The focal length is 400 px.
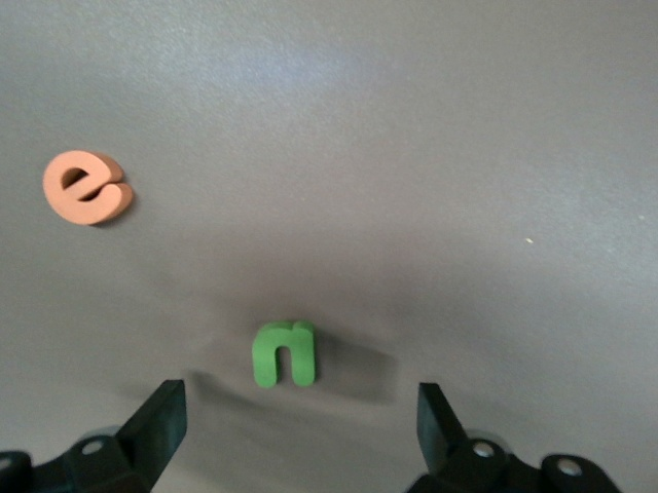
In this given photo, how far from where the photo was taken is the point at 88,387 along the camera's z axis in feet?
0.521

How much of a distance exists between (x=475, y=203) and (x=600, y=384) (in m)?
0.095

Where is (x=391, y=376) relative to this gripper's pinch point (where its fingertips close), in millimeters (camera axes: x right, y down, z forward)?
(35, -8, -3)

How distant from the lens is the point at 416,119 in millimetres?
143

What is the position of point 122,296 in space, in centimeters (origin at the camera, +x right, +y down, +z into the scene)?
(-8.0, 1.9, 15.2)

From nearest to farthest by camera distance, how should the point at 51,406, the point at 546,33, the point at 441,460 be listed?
1. the point at 441,460
2. the point at 546,33
3. the point at 51,406

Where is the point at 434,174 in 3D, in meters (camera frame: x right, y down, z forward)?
(0.038, -0.027, 0.147)

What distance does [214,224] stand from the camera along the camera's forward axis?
148 mm

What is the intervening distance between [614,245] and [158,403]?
6.95 inches

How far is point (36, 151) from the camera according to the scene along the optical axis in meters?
0.142

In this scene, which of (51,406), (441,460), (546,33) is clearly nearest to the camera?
(441,460)

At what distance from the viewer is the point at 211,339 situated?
0.513ft

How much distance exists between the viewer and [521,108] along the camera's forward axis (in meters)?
0.143

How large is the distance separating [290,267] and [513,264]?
0.086 m

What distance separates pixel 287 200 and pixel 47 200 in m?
0.082

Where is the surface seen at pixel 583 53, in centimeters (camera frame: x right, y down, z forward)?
(9.0, -6.9, 14.0)

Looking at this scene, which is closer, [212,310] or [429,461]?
[429,461]

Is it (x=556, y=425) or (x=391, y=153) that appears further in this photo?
(x=556, y=425)

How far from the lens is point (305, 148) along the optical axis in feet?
0.472

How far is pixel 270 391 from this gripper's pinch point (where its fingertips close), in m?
0.014

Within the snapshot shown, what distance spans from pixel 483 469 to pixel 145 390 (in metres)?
0.129

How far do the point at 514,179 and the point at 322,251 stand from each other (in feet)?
0.252

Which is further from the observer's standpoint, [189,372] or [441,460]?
[189,372]

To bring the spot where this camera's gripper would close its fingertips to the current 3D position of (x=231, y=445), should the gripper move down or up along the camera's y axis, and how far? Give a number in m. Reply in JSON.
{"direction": "down", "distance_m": 0.023}

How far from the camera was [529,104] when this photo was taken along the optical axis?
14.3 centimetres

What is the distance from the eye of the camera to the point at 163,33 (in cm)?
13.6

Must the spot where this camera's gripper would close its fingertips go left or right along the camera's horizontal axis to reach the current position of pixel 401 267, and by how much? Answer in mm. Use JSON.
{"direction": "right", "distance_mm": 38}
